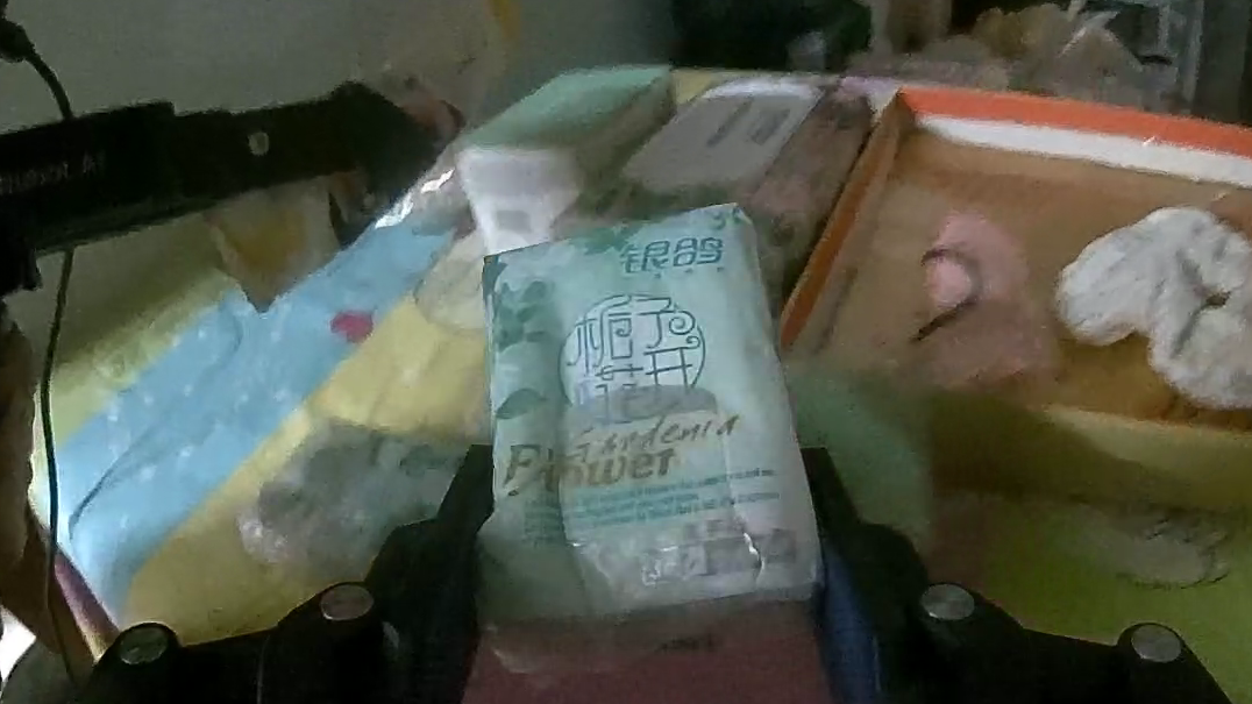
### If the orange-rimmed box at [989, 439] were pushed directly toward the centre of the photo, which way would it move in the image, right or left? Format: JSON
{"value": "left"}

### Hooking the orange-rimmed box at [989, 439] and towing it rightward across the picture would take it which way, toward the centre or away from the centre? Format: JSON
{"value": "away from the centre"}

